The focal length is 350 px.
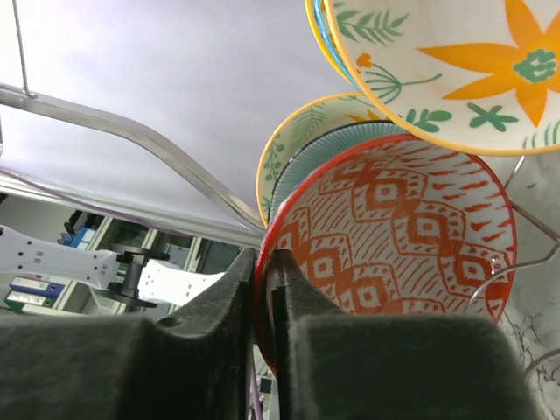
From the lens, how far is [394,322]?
3.4cm

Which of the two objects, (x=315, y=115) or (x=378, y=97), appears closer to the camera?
(x=378, y=97)

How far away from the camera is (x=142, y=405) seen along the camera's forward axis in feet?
0.108

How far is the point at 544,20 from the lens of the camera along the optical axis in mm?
131

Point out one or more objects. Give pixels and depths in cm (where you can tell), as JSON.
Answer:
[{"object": "red-orange bowl", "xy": [394, 237], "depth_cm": 17.1}, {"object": "yellow-rimmed bowl", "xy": [293, 144]}, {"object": "orange-flower bowl", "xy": [455, 71], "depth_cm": 14.0}]

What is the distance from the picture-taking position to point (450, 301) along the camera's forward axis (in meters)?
0.173

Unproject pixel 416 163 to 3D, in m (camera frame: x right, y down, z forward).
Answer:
(0.059, -0.021, 0.151)

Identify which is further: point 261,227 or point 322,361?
point 261,227

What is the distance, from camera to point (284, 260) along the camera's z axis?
0.124 m

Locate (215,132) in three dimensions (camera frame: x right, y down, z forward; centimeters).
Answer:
(-11.3, -13.5, 58.9)

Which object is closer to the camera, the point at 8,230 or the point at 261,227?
the point at 261,227

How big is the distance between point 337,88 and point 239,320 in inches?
18.69

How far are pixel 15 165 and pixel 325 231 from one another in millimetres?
812

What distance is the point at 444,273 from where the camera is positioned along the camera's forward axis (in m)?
0.173

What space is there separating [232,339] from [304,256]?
0.092 metres

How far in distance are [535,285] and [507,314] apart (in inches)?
0.90

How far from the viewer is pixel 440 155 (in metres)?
0.146

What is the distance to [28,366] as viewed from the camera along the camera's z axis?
31 mm
